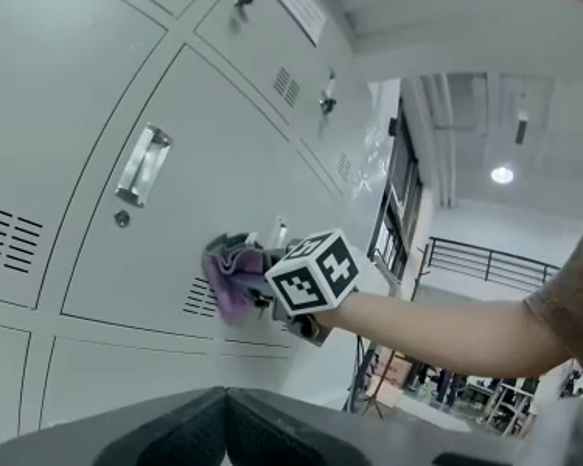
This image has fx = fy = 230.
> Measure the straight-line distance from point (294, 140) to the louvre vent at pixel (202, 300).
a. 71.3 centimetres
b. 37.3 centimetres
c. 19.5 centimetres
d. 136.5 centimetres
b
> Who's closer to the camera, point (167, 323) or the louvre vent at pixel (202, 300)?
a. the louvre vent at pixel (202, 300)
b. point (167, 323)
b
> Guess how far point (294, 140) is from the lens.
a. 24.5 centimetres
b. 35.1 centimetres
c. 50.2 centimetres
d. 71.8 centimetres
c
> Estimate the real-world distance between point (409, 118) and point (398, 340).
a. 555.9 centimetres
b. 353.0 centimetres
a
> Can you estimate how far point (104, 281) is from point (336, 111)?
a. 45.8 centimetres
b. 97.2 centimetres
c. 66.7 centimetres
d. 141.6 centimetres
c
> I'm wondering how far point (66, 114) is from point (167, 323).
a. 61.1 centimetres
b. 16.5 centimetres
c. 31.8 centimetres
c
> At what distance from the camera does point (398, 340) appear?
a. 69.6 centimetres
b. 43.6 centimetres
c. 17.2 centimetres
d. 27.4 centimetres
d
